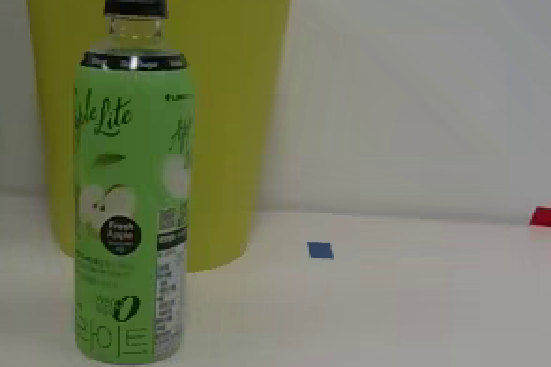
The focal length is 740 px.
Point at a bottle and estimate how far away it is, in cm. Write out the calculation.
Location: (134, 109)
Opposite edges: (75, 167), (190, 167)
Apparent size = 190 − 75 = 115 px
True size ≈ 5.9 cm
Depth = focal length × true size ÷ apparent size = 740 × 5.9 ÷ 115 = 38.0 cm
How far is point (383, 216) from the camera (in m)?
0.714
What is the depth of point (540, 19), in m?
0.637
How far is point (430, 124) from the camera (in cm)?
67.7
